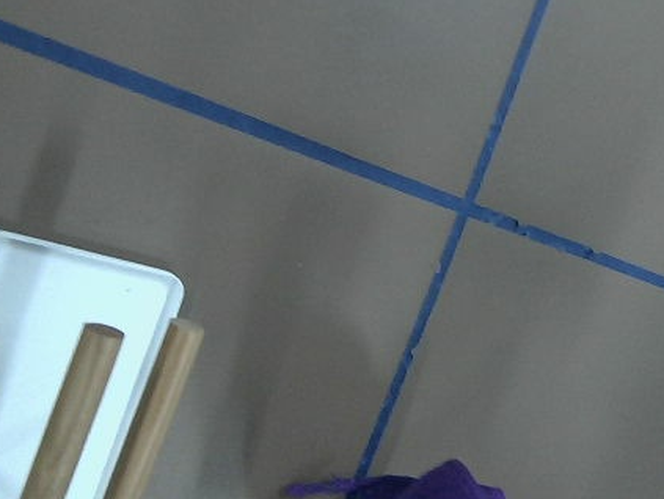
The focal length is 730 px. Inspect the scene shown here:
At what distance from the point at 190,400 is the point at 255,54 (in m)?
0.20

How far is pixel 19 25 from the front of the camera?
0.34m

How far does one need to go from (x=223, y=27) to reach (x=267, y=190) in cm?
9.4

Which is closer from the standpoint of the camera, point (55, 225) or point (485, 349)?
point (55, 225)

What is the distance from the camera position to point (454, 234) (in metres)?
0.49

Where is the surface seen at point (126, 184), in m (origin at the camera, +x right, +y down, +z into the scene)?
(-0.108, -0.034, 0.381)

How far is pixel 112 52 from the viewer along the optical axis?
0.36 metres

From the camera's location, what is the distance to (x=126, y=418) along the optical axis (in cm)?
41.4

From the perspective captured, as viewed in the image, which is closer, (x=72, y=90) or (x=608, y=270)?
(x=72, y=90)

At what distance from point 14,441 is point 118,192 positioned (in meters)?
0.14

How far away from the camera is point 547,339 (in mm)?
560

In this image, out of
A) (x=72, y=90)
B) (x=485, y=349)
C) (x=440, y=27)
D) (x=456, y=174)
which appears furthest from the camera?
(x=485, y=349)

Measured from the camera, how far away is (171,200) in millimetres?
395

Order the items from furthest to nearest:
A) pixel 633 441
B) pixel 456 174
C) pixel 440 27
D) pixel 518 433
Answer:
pixel 633 441
pixel 518 433
pixel 456 174
pixel 440 27

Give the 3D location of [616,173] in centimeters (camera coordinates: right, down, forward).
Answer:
(21.4, -5.8, 55.0)

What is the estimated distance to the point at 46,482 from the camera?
0.26 m

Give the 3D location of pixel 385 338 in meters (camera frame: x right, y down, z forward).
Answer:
(0.035, 0.059, 0.487)

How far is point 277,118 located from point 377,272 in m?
0.12

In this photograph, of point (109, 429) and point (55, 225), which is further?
point (109, 429)

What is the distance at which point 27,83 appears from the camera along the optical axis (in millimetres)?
347

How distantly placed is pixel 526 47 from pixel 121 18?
0.866 feet

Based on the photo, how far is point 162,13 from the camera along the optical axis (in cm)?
36.7

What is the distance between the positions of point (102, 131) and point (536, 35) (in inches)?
11.36
